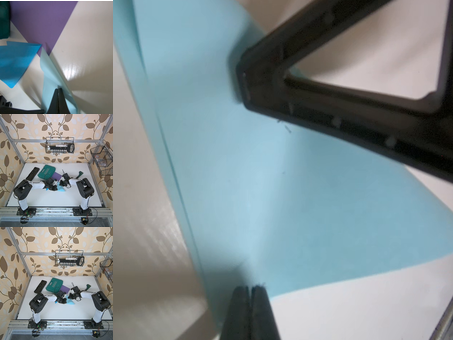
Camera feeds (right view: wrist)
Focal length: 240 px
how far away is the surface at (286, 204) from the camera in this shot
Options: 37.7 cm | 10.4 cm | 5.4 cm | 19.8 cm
10.4 cm
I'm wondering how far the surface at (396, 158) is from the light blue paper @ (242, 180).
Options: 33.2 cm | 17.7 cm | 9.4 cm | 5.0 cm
5.0 cm
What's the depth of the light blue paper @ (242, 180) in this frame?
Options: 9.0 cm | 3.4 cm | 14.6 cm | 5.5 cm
9.0 cm
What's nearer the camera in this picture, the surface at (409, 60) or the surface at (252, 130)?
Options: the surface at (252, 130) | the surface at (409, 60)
the surface at (252, 130)
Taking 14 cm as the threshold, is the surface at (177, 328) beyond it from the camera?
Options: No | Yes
No
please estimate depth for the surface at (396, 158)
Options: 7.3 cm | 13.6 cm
7.3 cm
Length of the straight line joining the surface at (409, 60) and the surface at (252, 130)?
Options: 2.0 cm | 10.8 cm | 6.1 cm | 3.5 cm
10.8 cm
